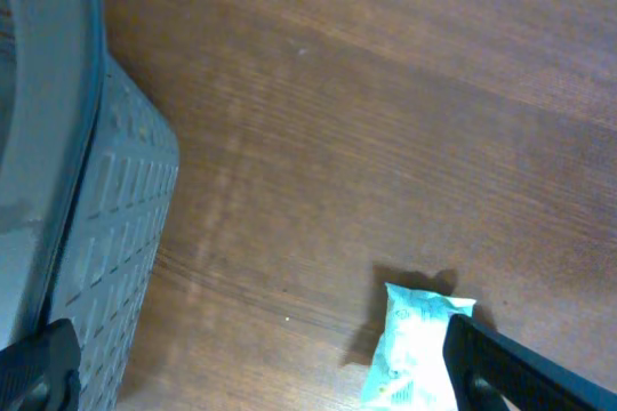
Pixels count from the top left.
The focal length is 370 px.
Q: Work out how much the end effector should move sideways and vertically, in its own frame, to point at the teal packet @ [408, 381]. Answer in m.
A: right by 0.130, then down by 0.218
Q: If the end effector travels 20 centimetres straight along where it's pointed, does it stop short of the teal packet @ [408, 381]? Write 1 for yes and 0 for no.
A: 0
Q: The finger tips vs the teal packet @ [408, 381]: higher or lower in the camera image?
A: higher
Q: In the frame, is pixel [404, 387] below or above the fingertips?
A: below
